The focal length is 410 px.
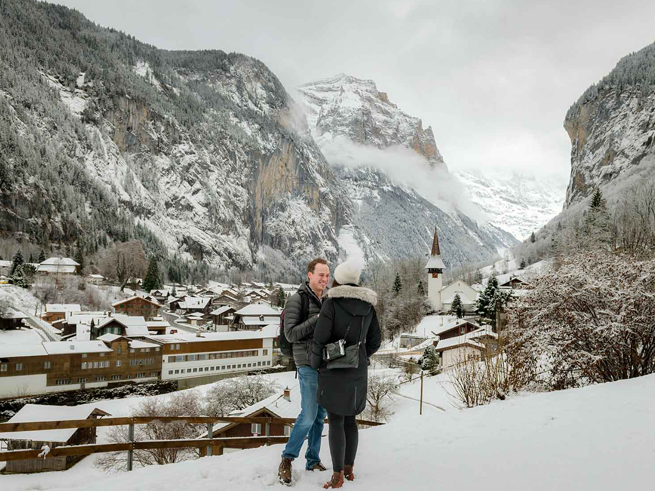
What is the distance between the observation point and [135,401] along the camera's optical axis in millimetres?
28063

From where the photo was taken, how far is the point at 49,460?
17.9 metres

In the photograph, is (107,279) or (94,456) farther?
(107,279)

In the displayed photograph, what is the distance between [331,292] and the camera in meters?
3.64

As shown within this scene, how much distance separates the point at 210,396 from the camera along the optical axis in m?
25.5

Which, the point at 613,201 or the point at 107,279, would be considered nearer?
the point at 613,201

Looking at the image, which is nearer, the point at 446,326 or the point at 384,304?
the point at 446,326

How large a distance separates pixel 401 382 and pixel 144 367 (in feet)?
74.1

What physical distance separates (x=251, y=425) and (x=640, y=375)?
13102 millimetres

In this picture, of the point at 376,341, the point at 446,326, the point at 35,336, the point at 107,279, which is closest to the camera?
the point at 376,341

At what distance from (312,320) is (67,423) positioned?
287 centimetres

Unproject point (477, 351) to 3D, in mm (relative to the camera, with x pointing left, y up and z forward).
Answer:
(-8808, -6243, 24049)

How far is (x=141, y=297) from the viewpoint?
187 ft

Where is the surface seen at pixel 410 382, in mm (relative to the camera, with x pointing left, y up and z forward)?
(-5238, -8583, 25750)

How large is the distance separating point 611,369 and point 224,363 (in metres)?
36.0

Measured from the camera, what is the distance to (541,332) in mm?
7935

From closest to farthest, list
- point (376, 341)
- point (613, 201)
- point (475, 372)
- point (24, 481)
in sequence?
point (376, 341)
point (24, 481)
point (475, 372)
point (613, 201)

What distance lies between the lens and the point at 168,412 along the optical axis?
22648 mm

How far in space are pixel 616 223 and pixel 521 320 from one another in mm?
38379

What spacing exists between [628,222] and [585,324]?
3277 cm

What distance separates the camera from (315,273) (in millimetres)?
4197

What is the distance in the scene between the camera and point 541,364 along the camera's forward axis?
902cm

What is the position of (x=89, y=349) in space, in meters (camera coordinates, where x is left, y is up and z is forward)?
(18.46, -8.07, 32.42)
